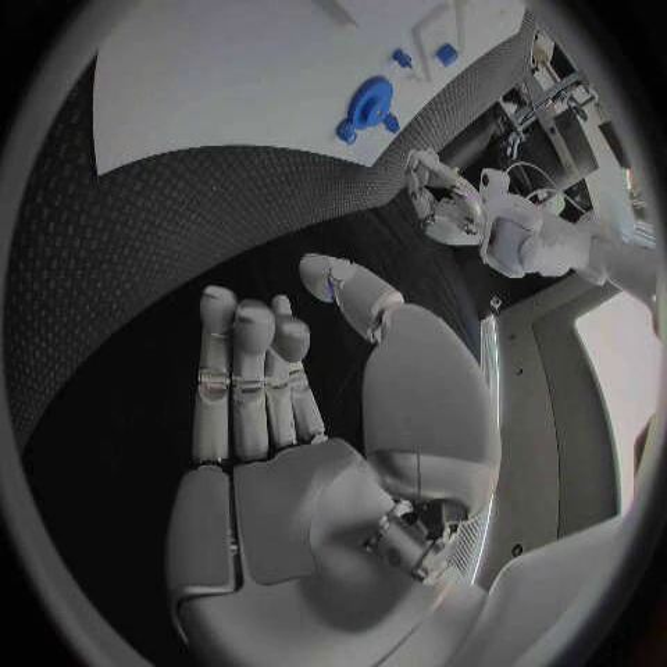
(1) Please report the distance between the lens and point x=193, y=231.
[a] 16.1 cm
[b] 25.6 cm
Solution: [a]
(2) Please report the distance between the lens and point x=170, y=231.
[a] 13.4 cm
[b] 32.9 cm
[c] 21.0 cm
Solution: [a]
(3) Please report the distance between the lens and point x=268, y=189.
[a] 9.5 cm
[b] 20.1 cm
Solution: [b]
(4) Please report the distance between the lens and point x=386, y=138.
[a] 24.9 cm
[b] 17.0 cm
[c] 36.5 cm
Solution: [a]
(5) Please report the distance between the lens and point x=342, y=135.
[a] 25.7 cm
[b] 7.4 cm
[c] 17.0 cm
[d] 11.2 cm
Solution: [c]
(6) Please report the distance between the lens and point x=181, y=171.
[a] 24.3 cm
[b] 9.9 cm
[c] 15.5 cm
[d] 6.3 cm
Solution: [b]
